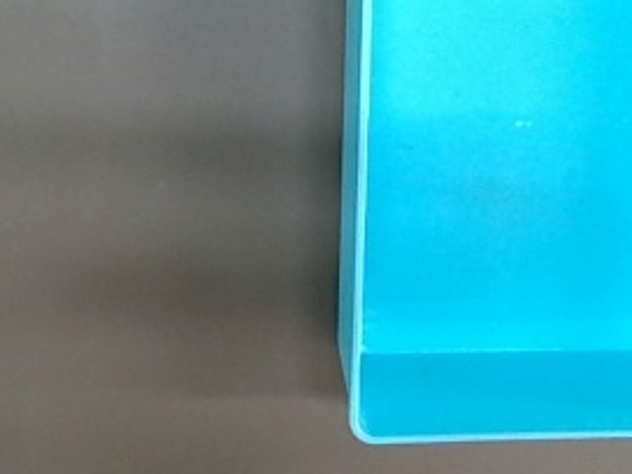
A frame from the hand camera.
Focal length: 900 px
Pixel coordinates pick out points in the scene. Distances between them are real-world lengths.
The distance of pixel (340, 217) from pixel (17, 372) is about 23.2 centimetres.
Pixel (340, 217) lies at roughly 57.2 centimetres from the camera.
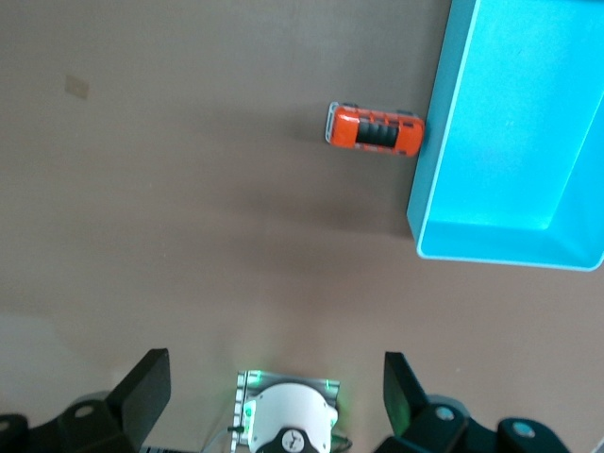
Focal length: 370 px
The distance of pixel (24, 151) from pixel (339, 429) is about 74.4 centimetres.
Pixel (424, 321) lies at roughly 62.7 centimetres from the camera.
